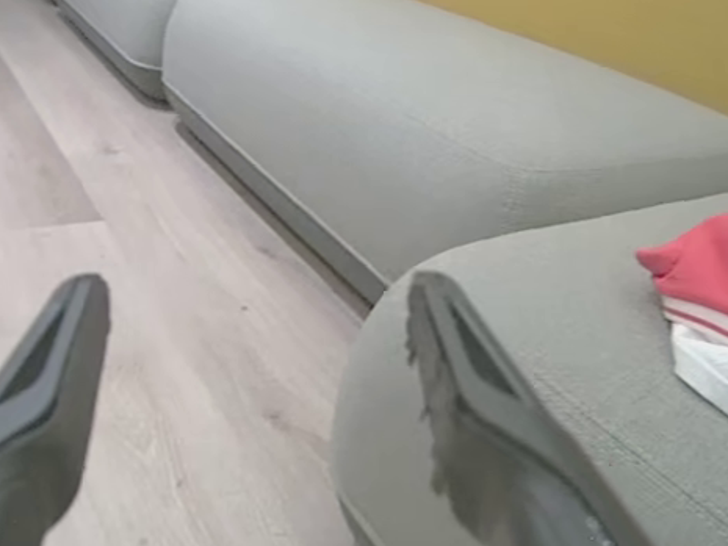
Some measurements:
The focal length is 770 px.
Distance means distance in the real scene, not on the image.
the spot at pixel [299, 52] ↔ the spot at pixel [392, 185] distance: 0.359 m
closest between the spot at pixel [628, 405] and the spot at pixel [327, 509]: the spot at pixel [628, 405]
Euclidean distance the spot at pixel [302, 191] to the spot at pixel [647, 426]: 0.819 m
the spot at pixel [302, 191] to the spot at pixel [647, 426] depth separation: 0.740 m
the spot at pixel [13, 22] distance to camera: 2.374 m
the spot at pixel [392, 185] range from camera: 1.031 m
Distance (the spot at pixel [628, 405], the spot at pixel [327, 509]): 0.429 m
